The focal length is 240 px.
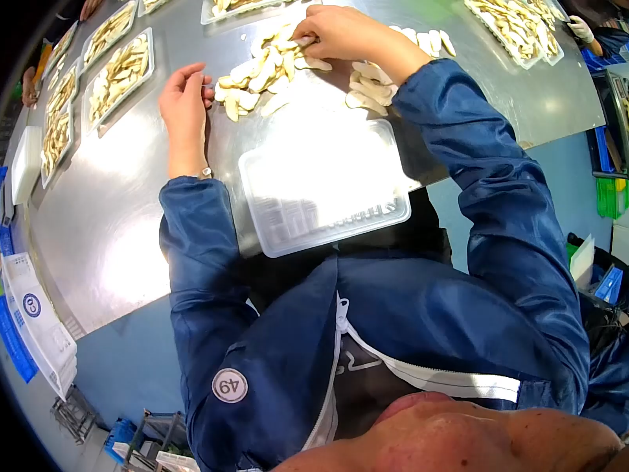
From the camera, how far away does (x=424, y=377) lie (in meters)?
0.115

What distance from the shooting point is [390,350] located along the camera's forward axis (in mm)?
156

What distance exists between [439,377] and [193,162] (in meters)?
0.333

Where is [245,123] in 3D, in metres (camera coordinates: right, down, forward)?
(-0.106, -0.161, 0.317)

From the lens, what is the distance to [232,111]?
30.3 cm

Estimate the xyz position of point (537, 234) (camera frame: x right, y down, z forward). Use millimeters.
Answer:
(197, -2, 147)

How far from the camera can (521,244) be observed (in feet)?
0.524

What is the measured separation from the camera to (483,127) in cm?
18.1

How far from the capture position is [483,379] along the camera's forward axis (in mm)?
97

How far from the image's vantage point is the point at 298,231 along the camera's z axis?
0.345 meters

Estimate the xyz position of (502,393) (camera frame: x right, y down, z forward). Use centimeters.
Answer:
(10.6, 9.5, 8.7)

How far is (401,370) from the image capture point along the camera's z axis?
127 millimetres

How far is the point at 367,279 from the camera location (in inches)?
8.48
